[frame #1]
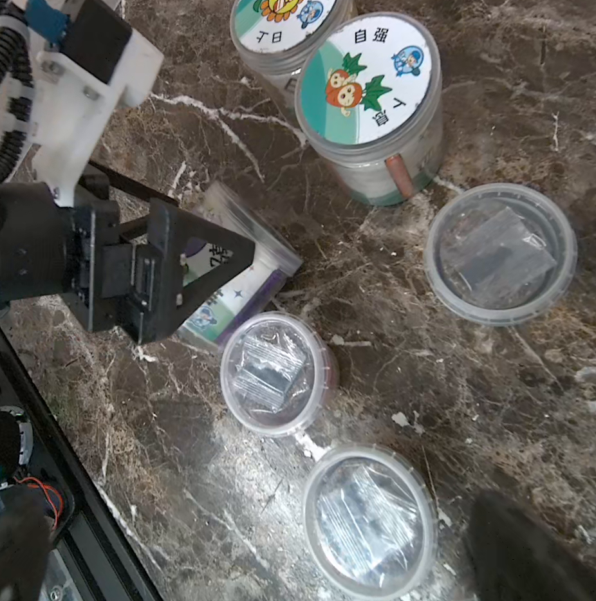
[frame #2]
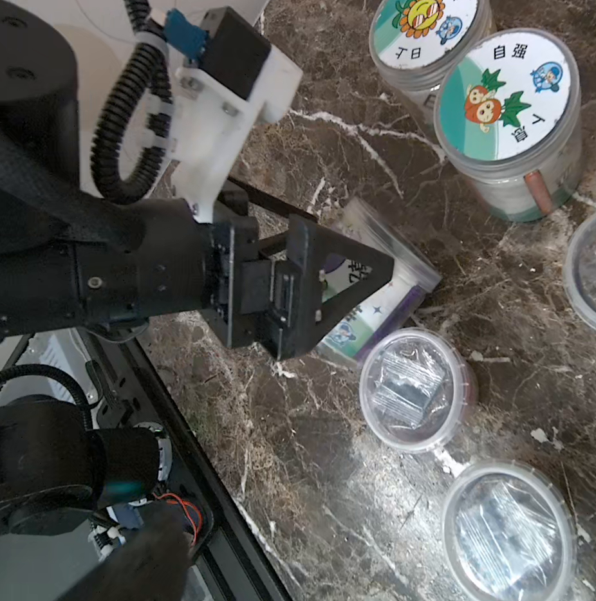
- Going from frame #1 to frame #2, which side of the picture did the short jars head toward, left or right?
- right
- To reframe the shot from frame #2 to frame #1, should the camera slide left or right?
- right
